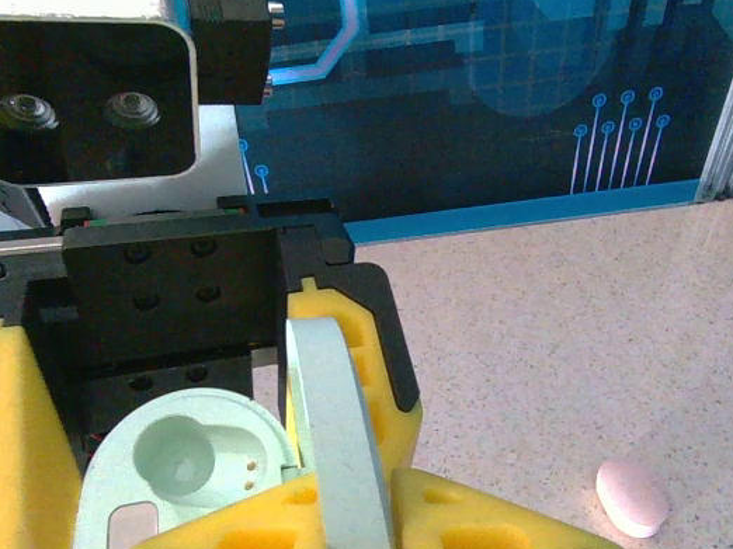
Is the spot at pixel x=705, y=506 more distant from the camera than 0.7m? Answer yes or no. no
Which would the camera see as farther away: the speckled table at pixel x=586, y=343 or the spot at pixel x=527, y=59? spot at pixel x=527, y=59
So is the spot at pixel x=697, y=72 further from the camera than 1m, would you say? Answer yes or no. no
